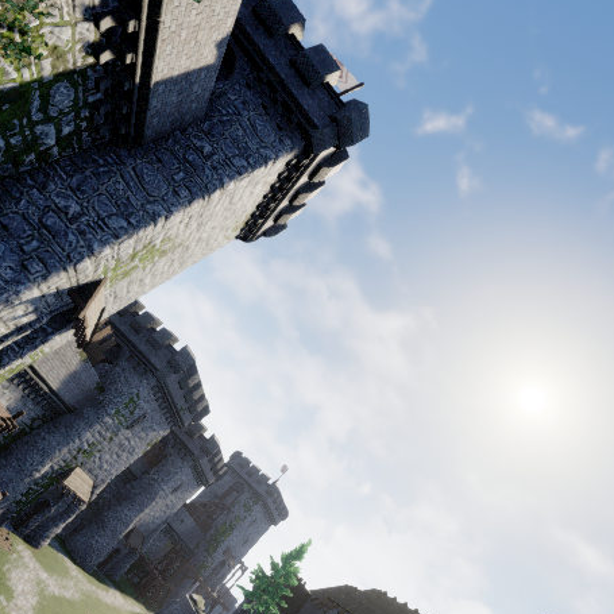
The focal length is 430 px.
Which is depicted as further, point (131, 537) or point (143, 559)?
point (143, 559)

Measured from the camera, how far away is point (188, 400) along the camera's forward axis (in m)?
41.0

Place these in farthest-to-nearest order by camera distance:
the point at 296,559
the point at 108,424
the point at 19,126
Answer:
the point at 296,559, the point at 108,424, the point at 19,126

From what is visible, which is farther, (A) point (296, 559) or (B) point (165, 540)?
(B) point (165, 540)

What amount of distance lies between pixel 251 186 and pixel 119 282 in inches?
259

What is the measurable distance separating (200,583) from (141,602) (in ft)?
45.6

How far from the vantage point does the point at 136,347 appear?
124 ft

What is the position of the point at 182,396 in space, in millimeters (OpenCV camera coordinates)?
(-11247, 8045, 40564)

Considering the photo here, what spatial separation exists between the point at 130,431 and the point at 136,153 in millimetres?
30043

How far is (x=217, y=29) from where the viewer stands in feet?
38.5

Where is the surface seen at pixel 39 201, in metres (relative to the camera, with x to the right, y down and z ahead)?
(-7.74, -3.11, 12.99)

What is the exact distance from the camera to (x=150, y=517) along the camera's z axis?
52614 millimetres

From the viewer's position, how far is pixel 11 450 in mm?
31766

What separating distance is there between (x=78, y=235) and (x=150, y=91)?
15.4 feet

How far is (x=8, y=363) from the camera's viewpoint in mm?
17217

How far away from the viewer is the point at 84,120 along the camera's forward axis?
12541 millimetres

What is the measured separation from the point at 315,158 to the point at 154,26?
9122 millimetres

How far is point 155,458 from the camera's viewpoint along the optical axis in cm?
5044

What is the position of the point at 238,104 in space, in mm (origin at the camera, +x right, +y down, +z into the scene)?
(-2622, -7871, 16670)

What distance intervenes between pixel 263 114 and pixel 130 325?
27.5 meters

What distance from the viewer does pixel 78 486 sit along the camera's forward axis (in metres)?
36.3

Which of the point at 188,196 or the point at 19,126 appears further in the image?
the point at 188,196

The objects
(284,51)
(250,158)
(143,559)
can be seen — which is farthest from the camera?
(143,559)
